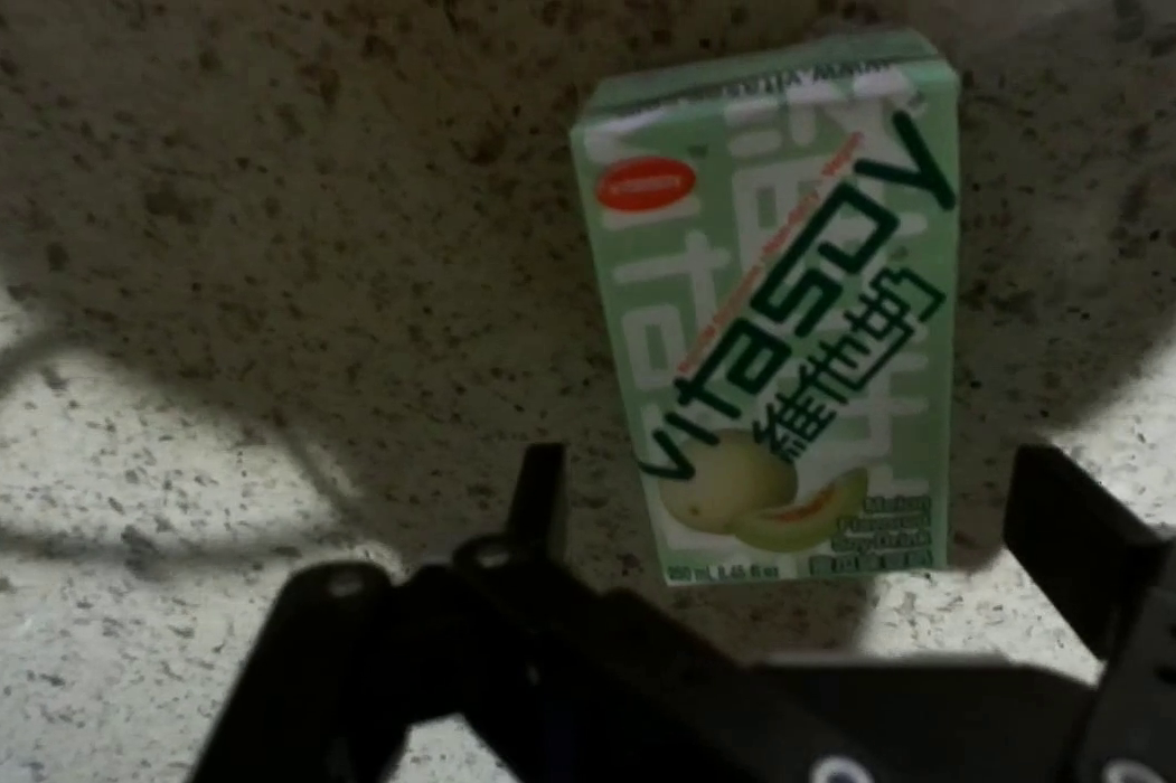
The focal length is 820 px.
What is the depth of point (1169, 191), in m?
0.175
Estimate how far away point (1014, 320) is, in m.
0.194
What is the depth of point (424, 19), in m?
0.170
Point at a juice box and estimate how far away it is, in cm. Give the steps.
Location: (765, 160)
Endpoints: (608, 329), (955, 293)
Size in pixels = sqrt((955 - 608)^2 + (329 - 293)^2) = 349 px
Real size ≈ 6.3 cm
Depth = focal length * real size / size in pixels = 820 * 6.3 / 349 = 14.8 cm
